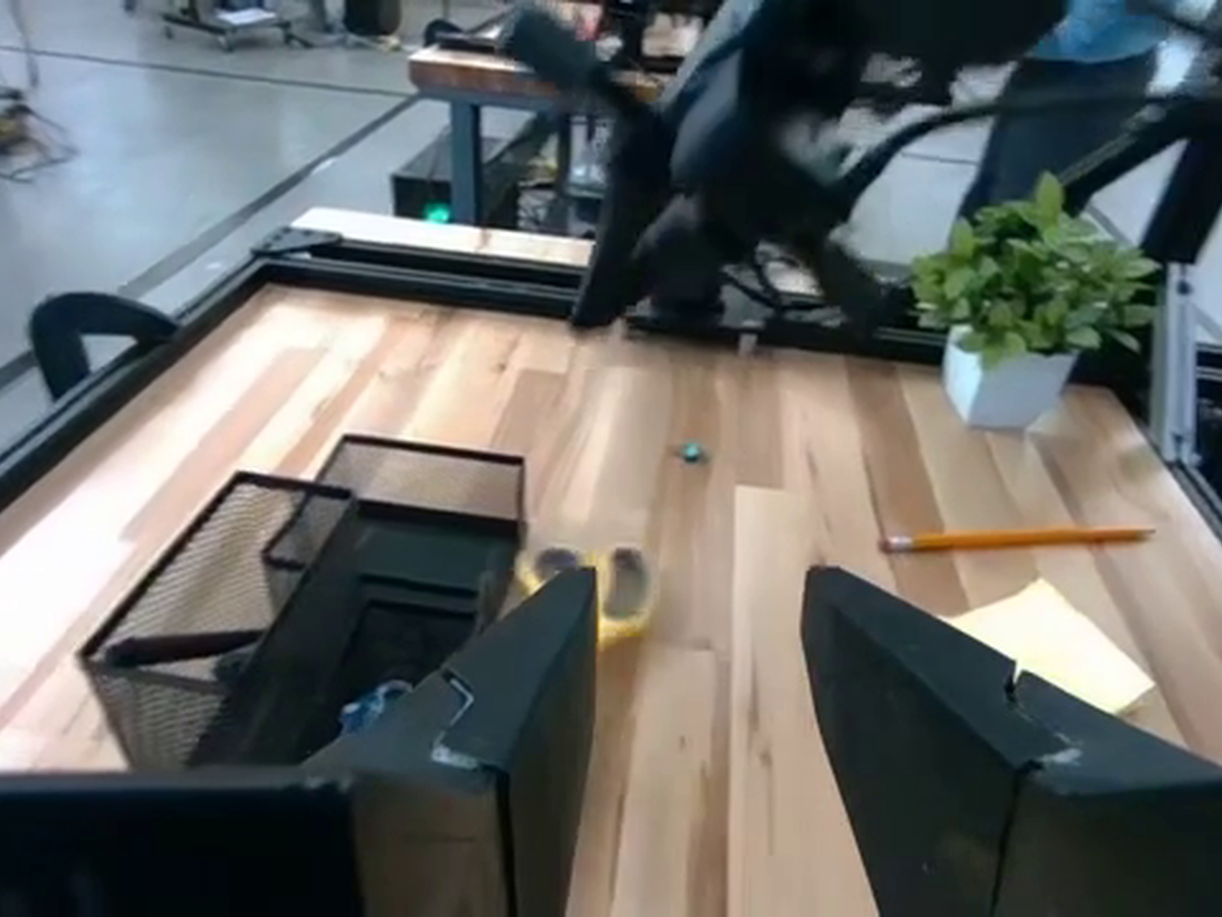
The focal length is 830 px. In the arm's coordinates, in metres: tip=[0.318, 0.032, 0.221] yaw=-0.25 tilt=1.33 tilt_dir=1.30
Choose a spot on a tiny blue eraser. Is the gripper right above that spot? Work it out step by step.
Tiny blue eraser: at (691, 454)
Going straight down, the gripper lands: below the image
Gap right in the image ≈ 0.038 m
Gap up in the image ≈ 0.388 m
Image right, in the arm's axes = (cos(yaw), sin(yaw)) = (cos(-0.25), sin(-0.25)) = (0.969, -0.247)
Image up, in the arm's axes = (-sin(yaw), cos(yaw)) = (0.247, 0.969)
Move = gap right × image right + gap up × image up = 0.038 × (0.969, -0.247) + 0.388 × (0.247, 0.969) = (0.133, 0.367) m
Target = tip + move = (0.318, 0.032) + (0.133, 0.367) = (0.451, 0.399) m
Distance to move = √(0.133² + 0.367²) = 0.390 m
Lined up (within 0.02 m)? 0.390 ≥ 0.02, so no
